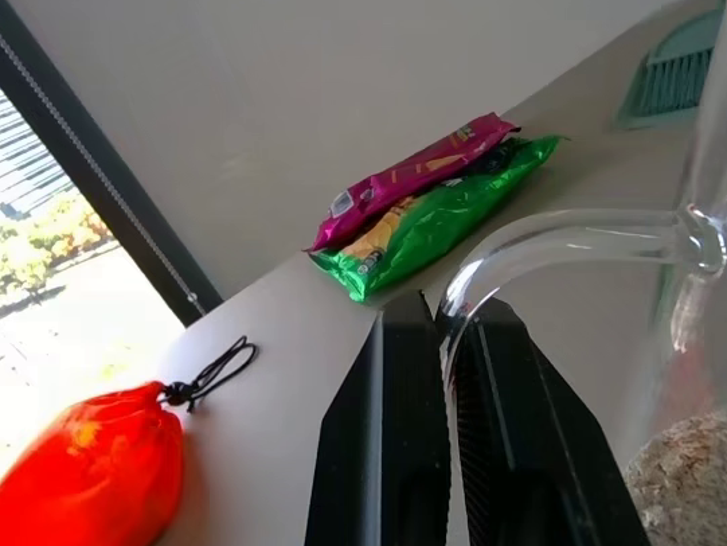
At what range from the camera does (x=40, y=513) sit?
0.24 meters

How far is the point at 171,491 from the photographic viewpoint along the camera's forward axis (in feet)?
0.88

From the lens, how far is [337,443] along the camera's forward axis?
0.07 m

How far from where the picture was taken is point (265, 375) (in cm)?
35.6

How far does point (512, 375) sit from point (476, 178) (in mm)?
336

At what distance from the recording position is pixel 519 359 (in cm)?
7.2

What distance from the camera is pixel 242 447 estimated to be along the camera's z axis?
30.1cm

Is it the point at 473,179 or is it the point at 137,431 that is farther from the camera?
the point at 473,179

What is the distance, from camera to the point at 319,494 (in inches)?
2.43

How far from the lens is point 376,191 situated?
0.42 metres

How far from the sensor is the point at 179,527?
26.8 cm

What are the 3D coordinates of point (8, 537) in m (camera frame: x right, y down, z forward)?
(-0.156, 0.116, 0.238)

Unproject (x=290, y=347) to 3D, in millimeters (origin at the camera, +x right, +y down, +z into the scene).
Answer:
(-50, 52, 372)

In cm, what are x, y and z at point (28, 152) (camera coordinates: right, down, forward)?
(-56.6, -20.5, 89.9)

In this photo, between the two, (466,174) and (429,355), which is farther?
(466,174)

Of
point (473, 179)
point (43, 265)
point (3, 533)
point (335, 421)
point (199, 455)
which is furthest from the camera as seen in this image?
point (43, 265)

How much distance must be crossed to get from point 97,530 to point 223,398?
4.75 inches

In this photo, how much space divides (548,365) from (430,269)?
29.1cm

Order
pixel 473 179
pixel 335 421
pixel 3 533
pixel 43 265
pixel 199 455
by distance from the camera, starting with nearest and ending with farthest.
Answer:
pixel 335 421 < pixel 3 533 < pixel 199 455 < pixel 473 179 < pixel 43 265

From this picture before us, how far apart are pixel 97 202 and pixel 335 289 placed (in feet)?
1.32

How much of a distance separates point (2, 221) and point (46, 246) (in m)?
0.08

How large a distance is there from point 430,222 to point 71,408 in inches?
9.58

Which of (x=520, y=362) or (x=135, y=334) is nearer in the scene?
(x=520, y=362)
